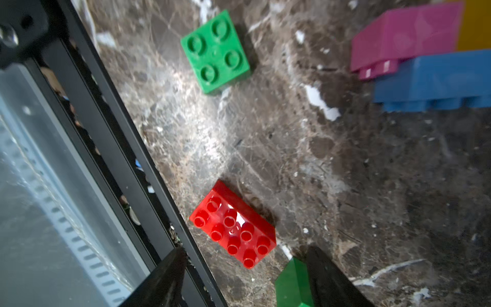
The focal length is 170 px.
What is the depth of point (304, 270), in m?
0.144
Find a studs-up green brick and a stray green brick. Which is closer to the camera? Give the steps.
Studs-up green brick: pixel (215, 50), depth: about 10.2 cm
Stray green brick: pixel (292, 284), depth: about 13.4 cm
Compare the depths: 10.2 < 13.4
Answer: studs-up green brick
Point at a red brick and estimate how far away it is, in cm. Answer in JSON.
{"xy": [233, 225], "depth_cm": 12.4}
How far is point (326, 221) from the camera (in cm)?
14.1
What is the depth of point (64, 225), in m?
0.168
